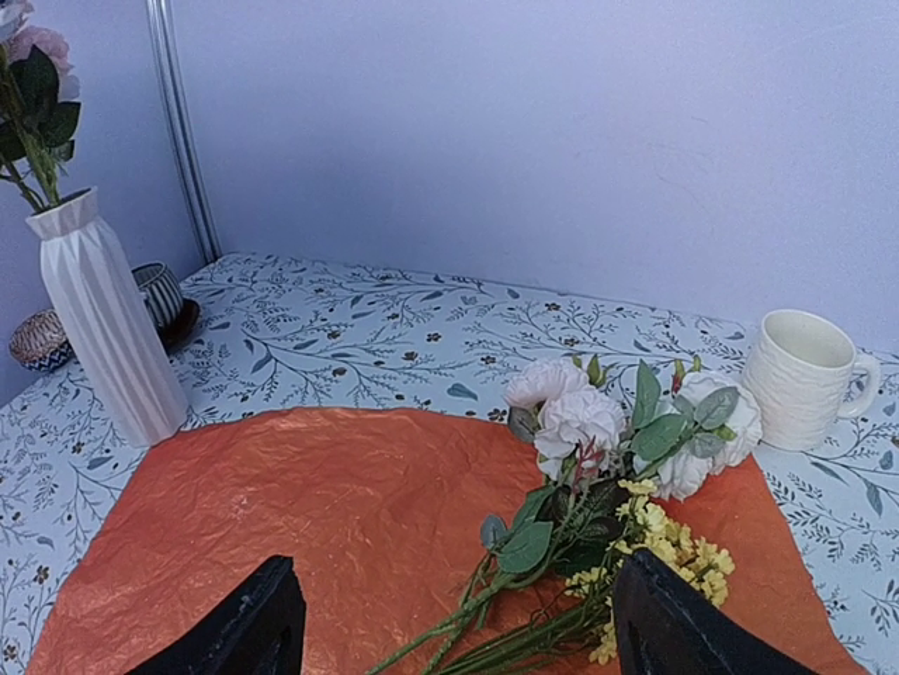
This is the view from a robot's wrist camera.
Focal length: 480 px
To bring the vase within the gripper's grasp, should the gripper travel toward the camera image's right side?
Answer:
no
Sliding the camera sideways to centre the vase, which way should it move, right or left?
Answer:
left
